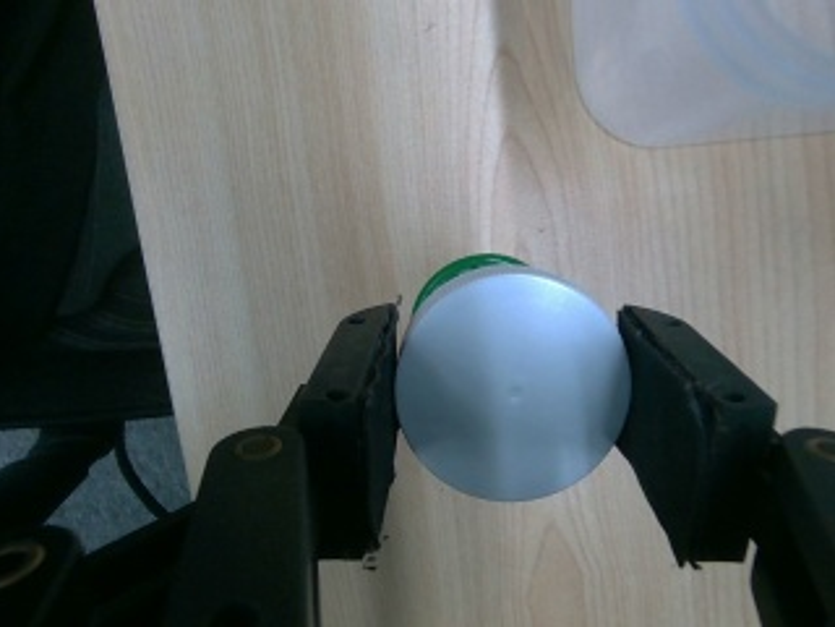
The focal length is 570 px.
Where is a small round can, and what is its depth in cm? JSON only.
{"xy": [512, 385], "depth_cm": 9.0}
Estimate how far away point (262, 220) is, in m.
0.20
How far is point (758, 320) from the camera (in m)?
0.21
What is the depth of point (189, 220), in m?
0.20
